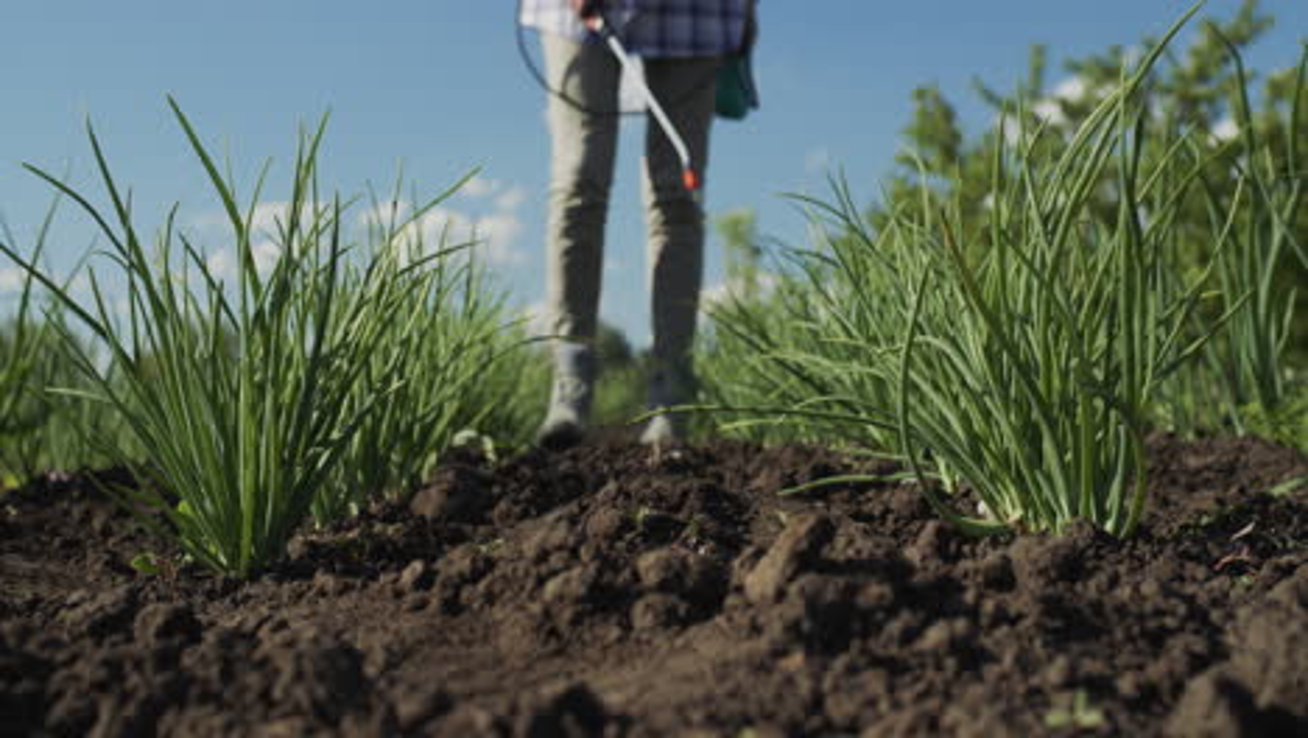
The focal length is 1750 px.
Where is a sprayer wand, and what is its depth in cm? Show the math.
Location: (649, 99)
Edges: (596, 15), (697, 191)
Size in pixels = √((697 - 596)² + (191 - 15)²) = 203 px
True size ≈ 37.5 cm
Depth = focal length · true size / size in pixels = 1750 · 37.5 / 203 = 323.3 cm
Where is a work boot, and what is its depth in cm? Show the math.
Location: (568, 398)
Edges: (557, 448), (579, 345)
Size in pixels = √((579 - 557)² + (448 - 345)²) = 105 px
True size ≈ 21.9 cm
Depth = focal length · true size / size in pixels = 1750 · 21.9 / 105 = 365.0 cm
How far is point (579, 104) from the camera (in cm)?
350.4
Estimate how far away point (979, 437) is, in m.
2.30
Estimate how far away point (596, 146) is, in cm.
352.6
